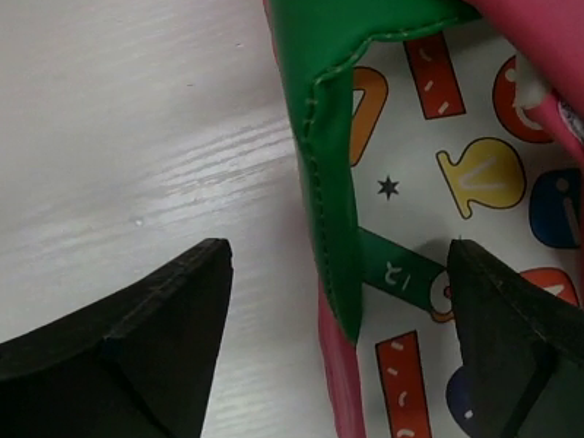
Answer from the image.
<question>Could you tell me how far apart the surface at (364,43) and the surface at (129,254) really are in cm? Answer in JSON.</question>
<answer>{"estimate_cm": 13.2}</answer>
<question>Could you tell me how far apart the surface at (483,327) and the surface at (307,275) really are in cm? Answer in JSON.</question>
<answer>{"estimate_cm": 9.2}</answer>
<question>Could you tell me how far apart the surface at (221,355) and the surface at (94,31) really are in cm? Answer in JSON.</question>
<answer>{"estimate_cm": 11.6}</answer>
<question>Which has more distance from the camera: the surface at (483,327) or the surface at (129,254)? Answer in JSON.</question>
<answer>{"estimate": "surface at (129,254)"}</answer>
<question>With the surface at (492,321) as zero, what's the depth of the surface at (221,355) in cm? Answer in JSON.</question>
<answer>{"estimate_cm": 10.1}</answer>
